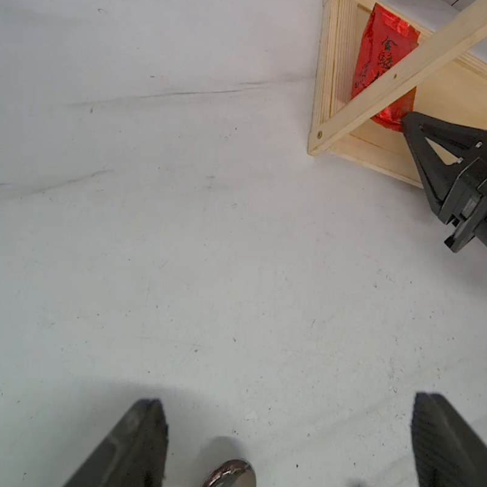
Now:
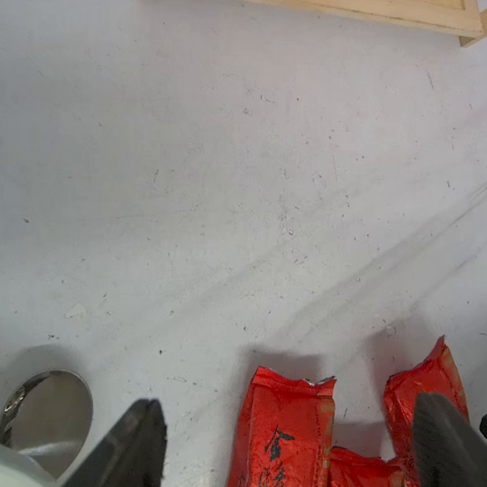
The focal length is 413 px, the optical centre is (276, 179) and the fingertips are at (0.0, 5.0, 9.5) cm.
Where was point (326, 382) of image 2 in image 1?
out of view
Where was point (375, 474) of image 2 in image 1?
out of view
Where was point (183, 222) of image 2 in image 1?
[324, 364]
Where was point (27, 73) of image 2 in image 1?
[251, 236]
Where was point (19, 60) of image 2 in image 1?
[249, 227]
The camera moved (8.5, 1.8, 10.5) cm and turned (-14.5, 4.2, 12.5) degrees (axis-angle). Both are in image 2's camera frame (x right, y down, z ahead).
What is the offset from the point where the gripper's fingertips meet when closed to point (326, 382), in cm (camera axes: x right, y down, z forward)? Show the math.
In image 1: out of view, so can't triangulate
Depth ≈ 24.5 cm
Right of the camera ≈ 3.0 cm
Down from the camera ≈ 11.3 cm
Offset = (right, down, depth) − fingertips = (3.0, 11.3, 24.5) − (0.0, 5.0, 9.5) = (3.0, 6.3, 15.0) cm
If I closed now, would that point be between the fingertips? no
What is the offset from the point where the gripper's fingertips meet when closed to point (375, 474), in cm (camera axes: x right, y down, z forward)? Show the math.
In image 1: out of view, so can't triangulate
Depth ≈ 23.9 cm
Right of the camera ≈ 5.7 cm
Down from the camera ≈ 16.0 cm
Offset = (right, down, depth) − fingertips = (5.7, 16.0, 23.9) − (0.0, 5.0, 9.5) = (5.7, 11.0, 14.4) cm
If I closed now, would that point be between the fingertips? no
